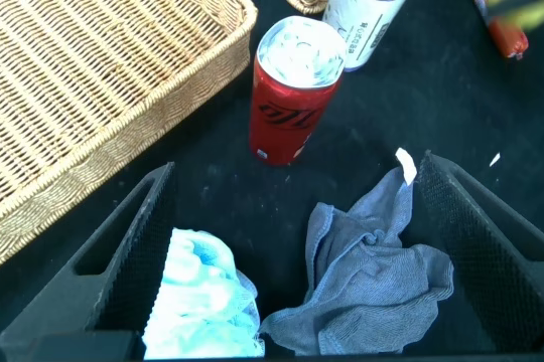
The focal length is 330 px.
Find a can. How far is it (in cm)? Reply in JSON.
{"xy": [294, 91], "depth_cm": 19.4}
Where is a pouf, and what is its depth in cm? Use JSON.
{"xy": [198, 302], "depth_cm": 20.0}
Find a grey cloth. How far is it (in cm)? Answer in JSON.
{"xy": [380, 272], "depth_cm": 26.4}
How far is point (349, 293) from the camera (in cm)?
26.6
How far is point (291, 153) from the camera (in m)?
0.296
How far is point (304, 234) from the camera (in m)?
0.312
